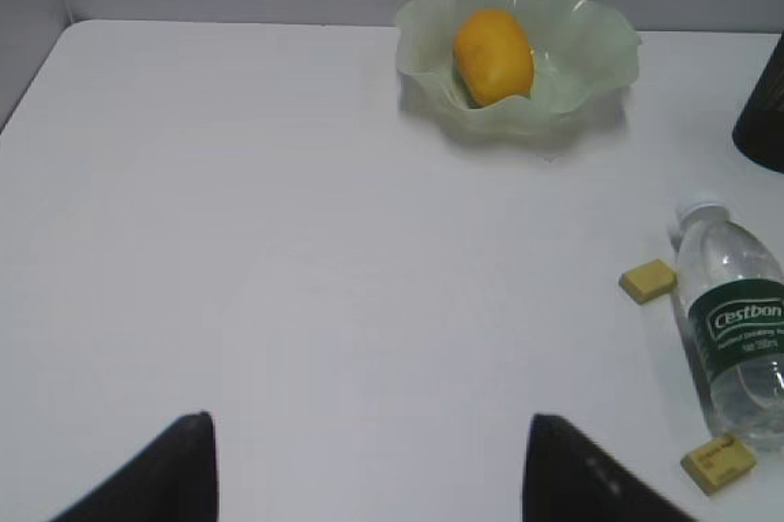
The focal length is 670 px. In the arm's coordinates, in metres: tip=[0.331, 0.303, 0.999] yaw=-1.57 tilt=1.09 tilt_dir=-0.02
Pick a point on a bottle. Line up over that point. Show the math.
Bottle: at (732, 292)
Going straight down, the gripper lands: below the image
Error right in the image ≈ 0.222 m
Error up in the image ≈ 0.197 m
Image right, in the arm's axes = (cos(yaw), sin(yaw)) = (cos(-1.57), sin(-1.57)) = (0.001, -1.000)
Image up, in the arm's axes = (-sin(yaw), cos(yaw)) = (1.000, 0.001)
Move = error right · image right + error up · image up = 0.222 · (0.001, -1.000) + 0.197 · (1.000, 0.001) = (0.197, -0.222) m
Goal = tip + move = (0.331, 0.303) + (0.197, -0.222) = (0.528, 0.081) m
Length of the move = √(0.197² + (-0.222)²) = 0.297 m
Lined up to begin with (within 0.02 m)? 0.297 ≥ 0.02, so no
